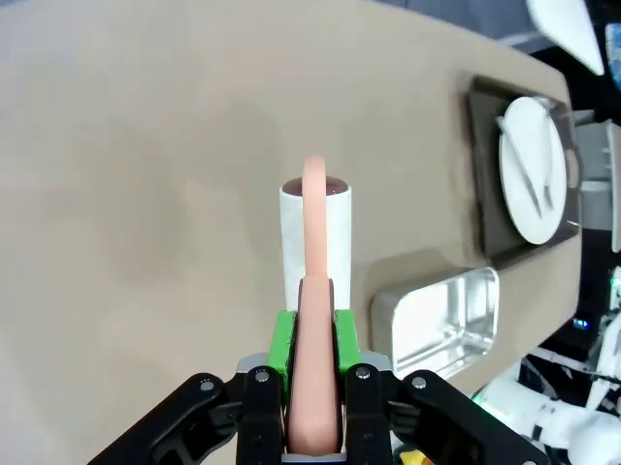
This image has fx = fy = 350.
(1) Depth estimate for the spot at pixel (246, 387), please.
A) 40 millimeters
B) 64 millimeters
C) 103 millimeters
D) 165 millimeters
Solution: C
(2) Depth estimate for the spot at pixel (481, 278), please.
A) 3793 millimeters
B) 1831 millimeters
C) 427 millimeters
D) 884 millimeters
Solution: C
(3) Depth estimate for the spot at pixel (39, 246), please.
A) 236 millimeters
B) 95 millimeters
C) 150 millimeters
Solution: A
(4) Depth estimate for the spot at pixel (228, 208), please.
A) 310 millimeters
B) 204 millimeters
Solution: A
(5) Depth estimate for the spot at pixel (587, 329), please.
A) 1051 millimeters
B) 1799 millimeters
C) 3081 millimeters
D) 5275 millimeters
Solution: B
(6) Depth estimate for the spot at pixel (175, 143), please.
A) 164 millimeters
B) 283 millimeters
Solution: B
(7) So how far away from us is the spot at pixel (457, 110) in this picture?
A) 257 millimeters
B) 436 millimeters
C) 1253 millimeters
D) 739 millimeters
Solution: B
